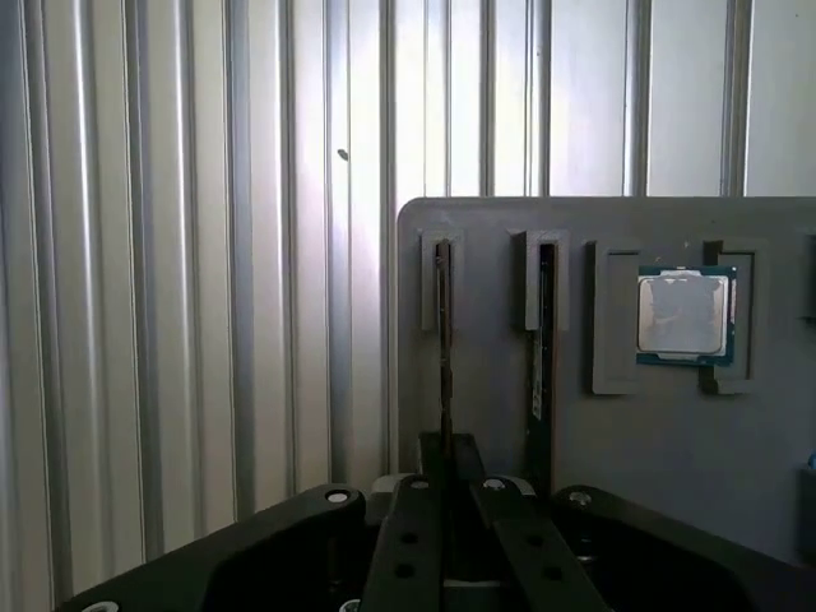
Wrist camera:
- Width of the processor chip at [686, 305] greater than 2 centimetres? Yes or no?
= Yes
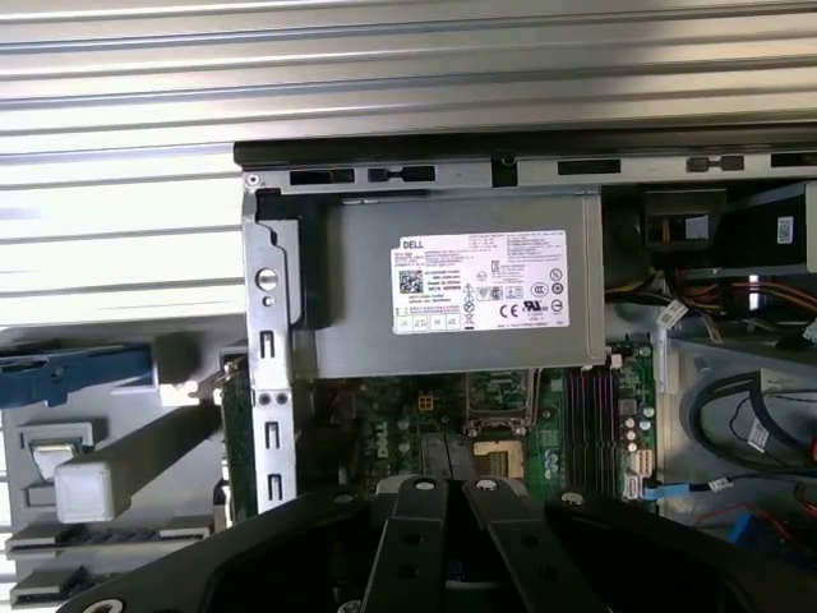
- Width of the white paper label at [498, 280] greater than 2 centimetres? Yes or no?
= Yes
